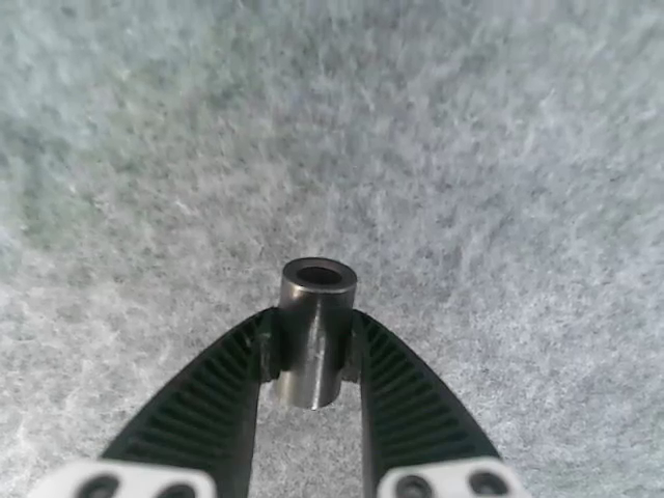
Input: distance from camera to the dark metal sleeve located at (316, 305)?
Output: approx. 11.0 cm
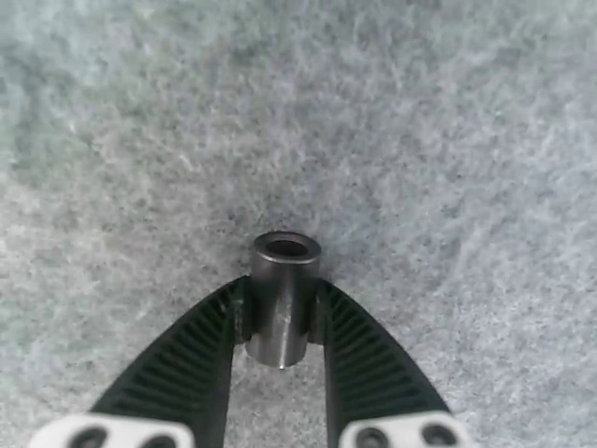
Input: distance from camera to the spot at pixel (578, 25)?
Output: approx. 10.4 cm
